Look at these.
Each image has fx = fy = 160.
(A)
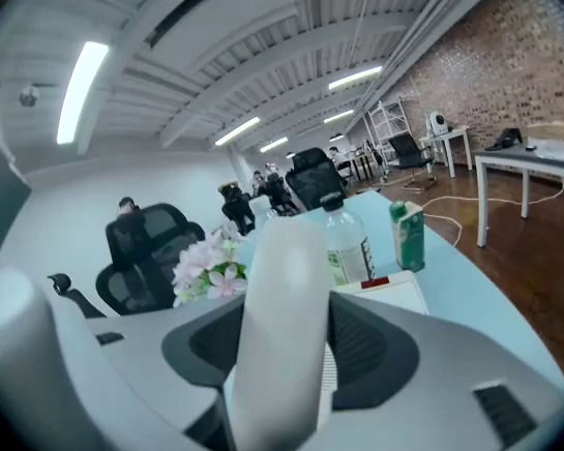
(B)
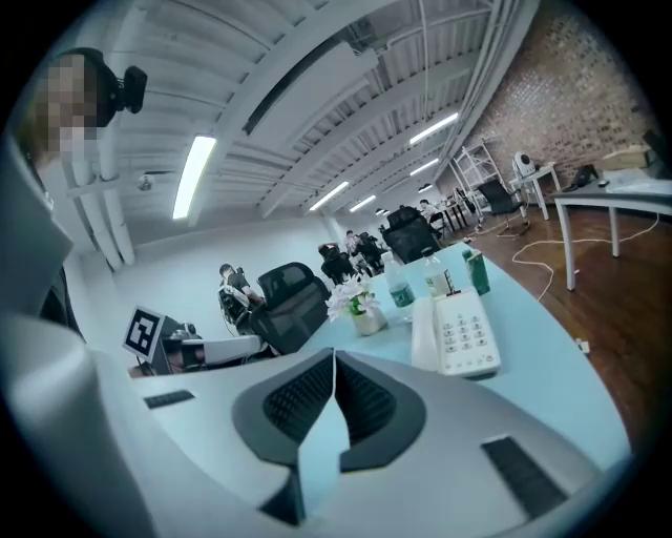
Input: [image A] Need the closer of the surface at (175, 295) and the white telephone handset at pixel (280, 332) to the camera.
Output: white telephone handset at pixel (280, 332)
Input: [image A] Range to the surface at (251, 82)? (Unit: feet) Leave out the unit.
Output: 7.4
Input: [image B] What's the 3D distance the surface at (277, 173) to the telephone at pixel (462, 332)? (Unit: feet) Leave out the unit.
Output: 11.4
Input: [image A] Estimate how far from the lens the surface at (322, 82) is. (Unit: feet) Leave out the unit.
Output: 8.9
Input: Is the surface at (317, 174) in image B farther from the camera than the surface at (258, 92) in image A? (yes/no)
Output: yes
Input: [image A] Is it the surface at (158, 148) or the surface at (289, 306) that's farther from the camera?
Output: surface at (158, 148)
